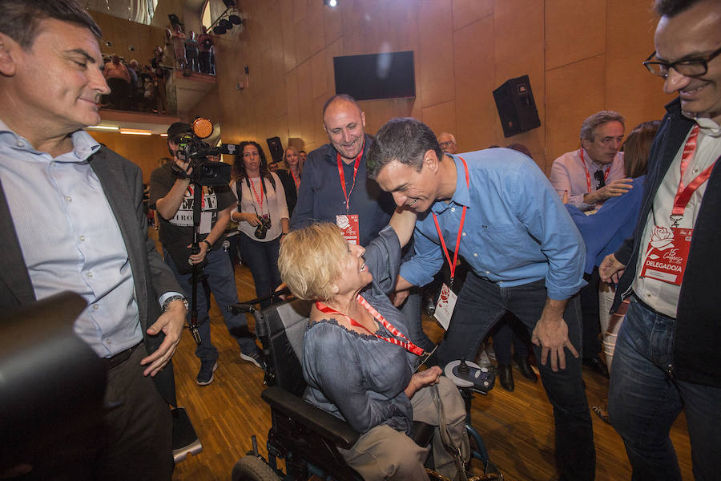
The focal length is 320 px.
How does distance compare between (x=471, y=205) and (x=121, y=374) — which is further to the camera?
(x=471, y=205)

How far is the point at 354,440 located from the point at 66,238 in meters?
1.07

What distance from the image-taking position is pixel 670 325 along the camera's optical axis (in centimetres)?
101

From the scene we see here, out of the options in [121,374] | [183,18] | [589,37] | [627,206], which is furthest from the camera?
[183,18]

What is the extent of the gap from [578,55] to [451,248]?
3.07m

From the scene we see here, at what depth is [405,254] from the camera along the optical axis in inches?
85.7

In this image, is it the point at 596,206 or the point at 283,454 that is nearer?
the point at 283,454

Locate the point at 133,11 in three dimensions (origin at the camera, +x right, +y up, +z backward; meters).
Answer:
(-8.91, 8.97, -12.73)

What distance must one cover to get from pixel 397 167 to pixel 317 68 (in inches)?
263

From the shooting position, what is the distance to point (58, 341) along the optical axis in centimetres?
39

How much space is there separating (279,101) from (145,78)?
22.2 ft

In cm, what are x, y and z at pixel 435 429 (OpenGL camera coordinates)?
(33, -82, -141)

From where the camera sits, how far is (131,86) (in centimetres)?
1125

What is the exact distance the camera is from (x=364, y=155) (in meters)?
2.19

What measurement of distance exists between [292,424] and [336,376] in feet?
1.24

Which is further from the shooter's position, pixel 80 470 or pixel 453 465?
pixel 453 465

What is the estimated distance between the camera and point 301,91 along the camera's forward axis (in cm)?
769

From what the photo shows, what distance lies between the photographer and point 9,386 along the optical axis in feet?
1.08

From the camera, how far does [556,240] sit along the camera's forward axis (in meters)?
1.27

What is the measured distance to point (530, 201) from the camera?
1279mm

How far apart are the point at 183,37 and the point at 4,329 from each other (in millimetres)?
13661

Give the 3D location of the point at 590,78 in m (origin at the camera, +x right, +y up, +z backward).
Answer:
(2.28, 1.60, -3.22)

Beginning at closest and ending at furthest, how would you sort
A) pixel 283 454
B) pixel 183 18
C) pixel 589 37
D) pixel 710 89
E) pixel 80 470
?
pixel 80 470, pixel 710 89, pixel 283 454, pixel 589 37, pixel 183 18
